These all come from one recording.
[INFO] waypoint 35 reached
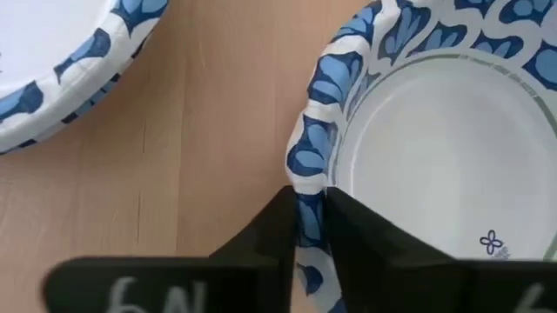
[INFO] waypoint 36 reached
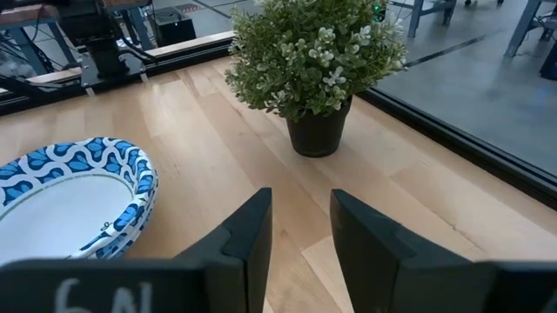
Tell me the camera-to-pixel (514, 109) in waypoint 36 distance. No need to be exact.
1893 millimeters.

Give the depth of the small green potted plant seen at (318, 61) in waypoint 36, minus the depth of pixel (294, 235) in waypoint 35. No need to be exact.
158 millimeters.

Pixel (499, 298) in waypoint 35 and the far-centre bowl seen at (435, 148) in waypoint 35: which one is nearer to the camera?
Pixel (499, 298) in waypoint 35.

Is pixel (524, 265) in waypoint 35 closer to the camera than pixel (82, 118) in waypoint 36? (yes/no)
Yes.

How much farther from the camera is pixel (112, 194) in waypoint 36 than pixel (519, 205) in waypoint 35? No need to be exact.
167 millimeters.

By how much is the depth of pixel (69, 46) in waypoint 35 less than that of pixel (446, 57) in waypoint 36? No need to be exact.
2498 millimeters.

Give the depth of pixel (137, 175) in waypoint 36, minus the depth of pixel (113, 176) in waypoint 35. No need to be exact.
168 millimeters.

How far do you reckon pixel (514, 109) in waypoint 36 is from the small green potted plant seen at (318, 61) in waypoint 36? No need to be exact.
2287 millimeters.

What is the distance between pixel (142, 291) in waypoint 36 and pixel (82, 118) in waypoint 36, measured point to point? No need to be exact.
580 millimeters.

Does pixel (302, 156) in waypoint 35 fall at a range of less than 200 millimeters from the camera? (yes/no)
Yes.

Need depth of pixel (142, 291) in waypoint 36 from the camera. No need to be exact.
35 millimeters.

